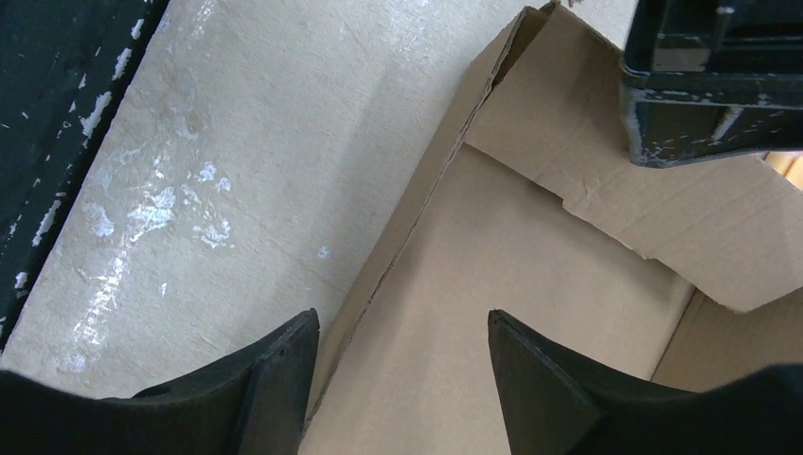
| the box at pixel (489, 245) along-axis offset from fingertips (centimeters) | 5 |
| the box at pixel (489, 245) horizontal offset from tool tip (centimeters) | right by 4 |
